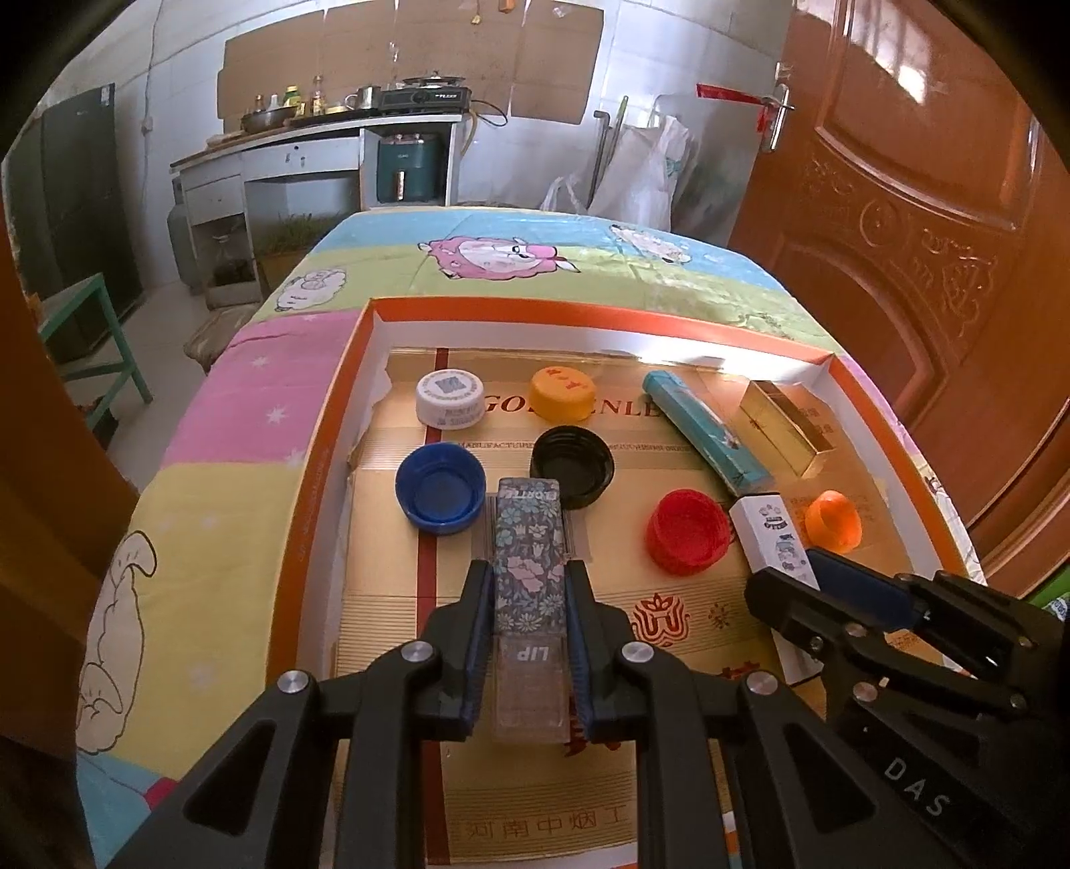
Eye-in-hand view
Please work out how wide the white cap seen at (451, 394) is. Tell me briefly.
Answer:
Best guess: 2.8 centimetres.
Do you know how wide the blue cap seen at (440, 484) is? Tell me briefly.
Answer:
Around 3.0 centimetres, I'd say.
hey which is further back, the blue cap seen at (440, 484) or the white cap seen at (451, 394)
Answer in a sentence.
Answer:
The white cap is more distant.
